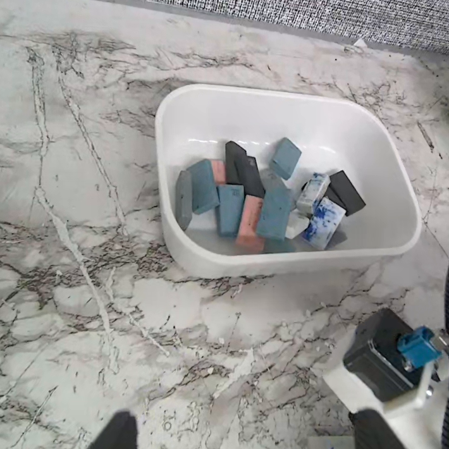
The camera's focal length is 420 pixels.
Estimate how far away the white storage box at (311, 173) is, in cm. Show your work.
Physical size ~ 23.8 cm
Opposite edges: (159, 184), (403, 167)
Size in the image = sqrt((403 - 159)**2 + (184 - 167)**2) = 245 px
Depth = focal length * physical size / size in the image = 420 * 23.8 / 245 = 40.8 cm
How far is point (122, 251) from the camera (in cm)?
34.8
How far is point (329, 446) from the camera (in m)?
0.323
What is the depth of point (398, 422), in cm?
22.0
